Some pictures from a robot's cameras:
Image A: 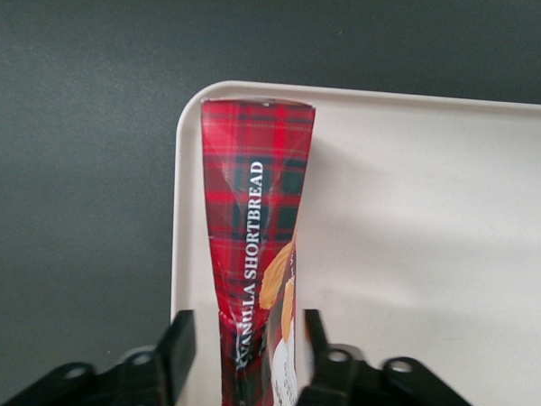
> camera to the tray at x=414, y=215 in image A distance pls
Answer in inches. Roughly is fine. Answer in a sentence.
That's 9 inches.
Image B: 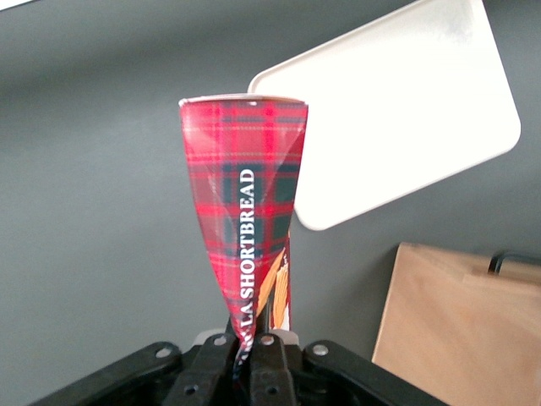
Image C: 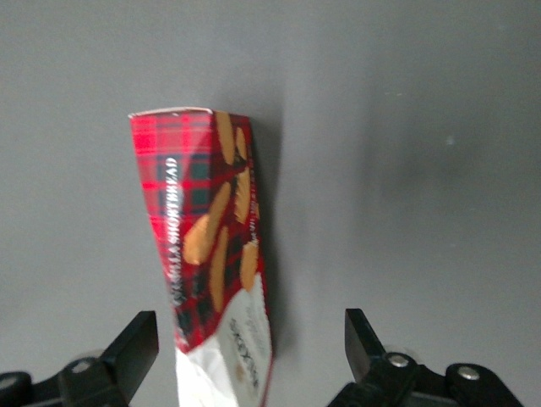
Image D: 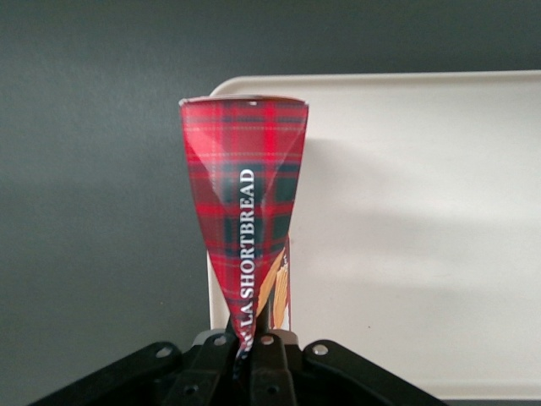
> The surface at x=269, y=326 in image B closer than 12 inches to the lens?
Yes
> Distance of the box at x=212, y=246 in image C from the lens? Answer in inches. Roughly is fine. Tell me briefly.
7 inches.
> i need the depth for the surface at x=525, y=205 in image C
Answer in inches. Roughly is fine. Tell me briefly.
Roughly 10 inches from the viewpoint.
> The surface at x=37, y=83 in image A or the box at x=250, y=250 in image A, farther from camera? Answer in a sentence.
My answer is the surface at x=37, y=83 in image A.
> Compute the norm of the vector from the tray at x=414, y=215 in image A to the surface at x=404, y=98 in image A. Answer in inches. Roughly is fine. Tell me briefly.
approx 3 inches
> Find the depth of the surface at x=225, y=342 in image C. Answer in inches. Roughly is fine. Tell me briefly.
8 inches or so.
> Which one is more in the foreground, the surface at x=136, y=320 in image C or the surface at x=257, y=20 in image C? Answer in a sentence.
The surface at x=136, y=320 in image C is in front.
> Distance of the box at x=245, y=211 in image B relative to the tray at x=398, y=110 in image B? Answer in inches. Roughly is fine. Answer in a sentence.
That's roughly 19 inches.
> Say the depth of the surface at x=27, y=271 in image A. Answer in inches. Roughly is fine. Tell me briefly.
About 9 inches from the camera.
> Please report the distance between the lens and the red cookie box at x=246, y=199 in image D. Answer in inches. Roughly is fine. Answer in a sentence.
Its depth is about 4 inches.
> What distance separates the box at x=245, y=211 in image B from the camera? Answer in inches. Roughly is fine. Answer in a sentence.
That's 4 inches.
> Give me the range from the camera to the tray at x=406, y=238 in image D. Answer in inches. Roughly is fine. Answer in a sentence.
I'd say 11 inches.
